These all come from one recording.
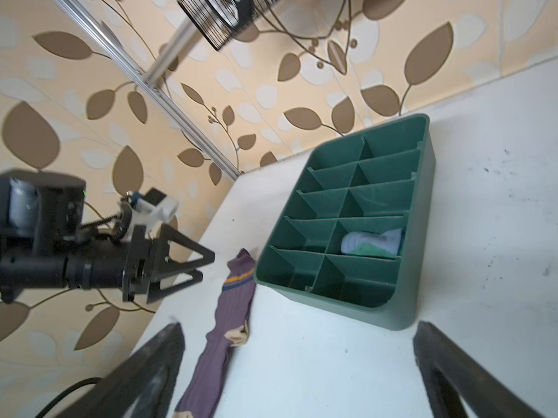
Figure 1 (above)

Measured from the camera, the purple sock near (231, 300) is 50.3cm away.
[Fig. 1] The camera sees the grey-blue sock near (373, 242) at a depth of 30.0cm.
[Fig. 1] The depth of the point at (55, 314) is 63.0cm.
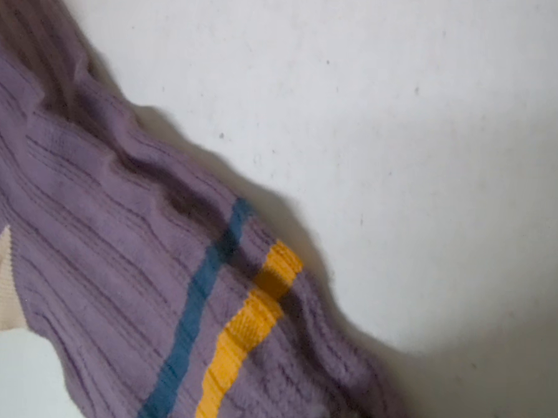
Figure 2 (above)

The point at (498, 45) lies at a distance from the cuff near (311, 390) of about 8.1cm.
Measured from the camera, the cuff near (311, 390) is 9.8cm away.
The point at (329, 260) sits 10.4cm from the camera.
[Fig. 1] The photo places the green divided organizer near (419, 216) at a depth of 28.5cm.
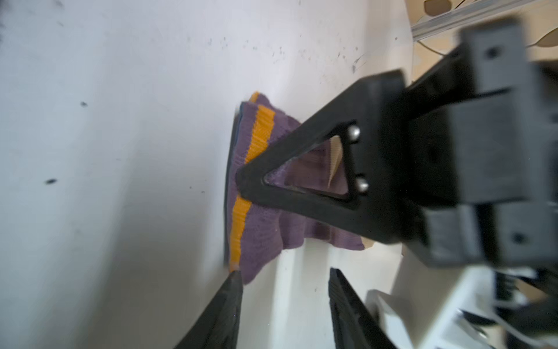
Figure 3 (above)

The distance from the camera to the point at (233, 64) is 12.4cm.
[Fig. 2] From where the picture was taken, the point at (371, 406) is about 9.3cm away.
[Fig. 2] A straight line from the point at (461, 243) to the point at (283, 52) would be 6.6cm long.
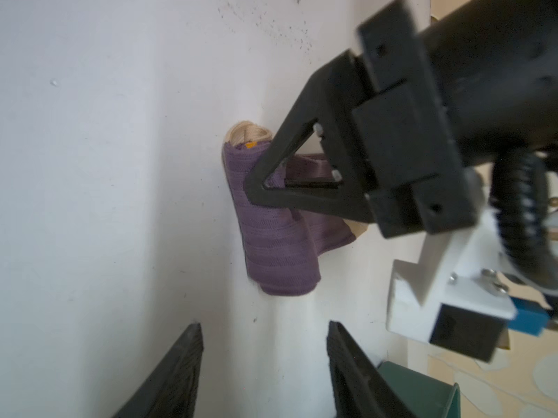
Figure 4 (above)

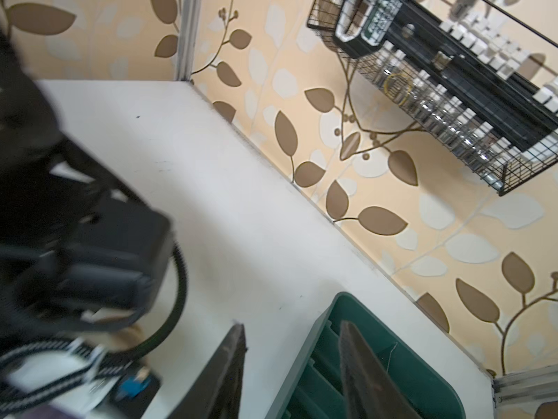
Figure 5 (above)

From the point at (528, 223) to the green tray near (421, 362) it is 30.7cm.
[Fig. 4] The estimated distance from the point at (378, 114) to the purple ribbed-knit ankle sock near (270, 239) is 9.7cm.
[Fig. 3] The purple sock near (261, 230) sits 11.9cm from the camera.
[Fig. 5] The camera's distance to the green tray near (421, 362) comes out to 35.1cm.
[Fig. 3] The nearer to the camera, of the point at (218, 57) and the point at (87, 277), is the point at (87, 277).
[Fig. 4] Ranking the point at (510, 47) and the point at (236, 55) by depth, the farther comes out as the point at (236, 55).
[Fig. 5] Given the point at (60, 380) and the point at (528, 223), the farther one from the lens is the point at (528, 223).
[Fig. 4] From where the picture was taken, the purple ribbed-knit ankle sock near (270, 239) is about 15.3cm away.
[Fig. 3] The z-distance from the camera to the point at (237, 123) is 12.8cm.
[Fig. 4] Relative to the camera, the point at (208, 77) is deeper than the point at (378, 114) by 7.2cm.
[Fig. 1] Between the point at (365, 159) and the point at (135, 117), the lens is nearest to the point at (365, 159).
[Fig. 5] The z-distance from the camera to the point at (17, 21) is 49.8cm.
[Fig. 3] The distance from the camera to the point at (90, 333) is 8.0cm.
